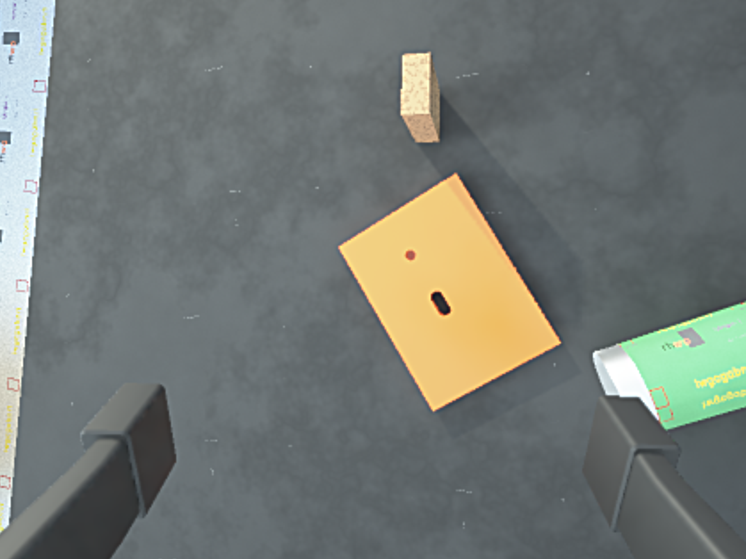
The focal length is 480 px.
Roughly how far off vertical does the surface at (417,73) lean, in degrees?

90

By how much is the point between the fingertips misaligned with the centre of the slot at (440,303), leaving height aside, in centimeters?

1.2

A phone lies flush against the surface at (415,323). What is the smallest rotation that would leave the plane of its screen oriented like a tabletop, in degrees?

0

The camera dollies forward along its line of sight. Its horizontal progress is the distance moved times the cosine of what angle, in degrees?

77

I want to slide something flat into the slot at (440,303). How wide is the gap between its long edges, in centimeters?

0.9

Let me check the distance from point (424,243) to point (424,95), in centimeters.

10.4

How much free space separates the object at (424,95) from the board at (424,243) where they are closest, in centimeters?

2.9

